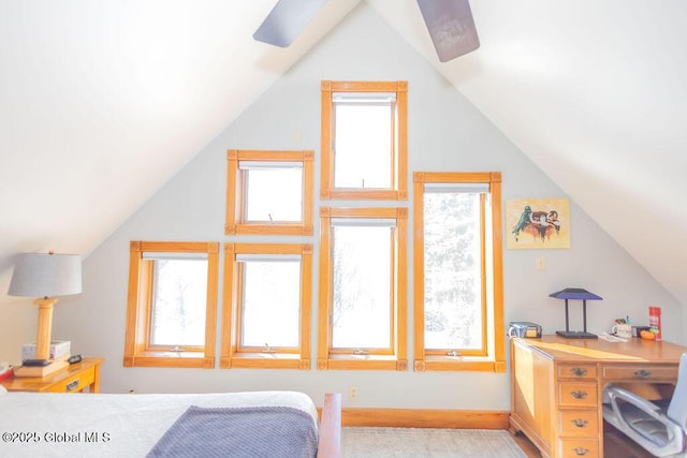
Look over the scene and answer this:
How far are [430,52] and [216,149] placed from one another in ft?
6.30

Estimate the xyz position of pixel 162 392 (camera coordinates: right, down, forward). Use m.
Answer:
(-1.47, 1.32, 2.67)

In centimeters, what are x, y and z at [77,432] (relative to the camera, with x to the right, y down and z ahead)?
(-110, 84, 136)

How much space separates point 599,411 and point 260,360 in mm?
2353

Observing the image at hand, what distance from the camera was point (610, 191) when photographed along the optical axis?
2283 millimetres

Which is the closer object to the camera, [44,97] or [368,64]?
[44,97]

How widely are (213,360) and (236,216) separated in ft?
3.90

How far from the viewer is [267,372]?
266cm

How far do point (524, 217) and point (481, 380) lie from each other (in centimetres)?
137

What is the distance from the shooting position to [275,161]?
109 inches

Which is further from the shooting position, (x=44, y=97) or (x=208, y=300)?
(x=208, y=300)

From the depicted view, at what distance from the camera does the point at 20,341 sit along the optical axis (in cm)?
242

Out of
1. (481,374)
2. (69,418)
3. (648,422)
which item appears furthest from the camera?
(481,374)

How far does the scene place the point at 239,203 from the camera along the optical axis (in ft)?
9.30

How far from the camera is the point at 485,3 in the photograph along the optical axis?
6.08 feet

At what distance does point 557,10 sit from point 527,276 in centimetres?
188

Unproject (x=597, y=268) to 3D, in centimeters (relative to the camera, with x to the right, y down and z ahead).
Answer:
(205, 32, 266)

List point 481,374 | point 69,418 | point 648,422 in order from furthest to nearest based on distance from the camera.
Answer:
point 481,374 → point 648,422 → point 69,418

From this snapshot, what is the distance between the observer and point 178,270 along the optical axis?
9.29ft

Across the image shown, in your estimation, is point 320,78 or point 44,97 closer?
point 44,97

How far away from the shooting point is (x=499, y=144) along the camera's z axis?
2746 mm

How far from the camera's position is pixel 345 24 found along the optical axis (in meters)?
2.77

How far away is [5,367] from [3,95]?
1.68 metres
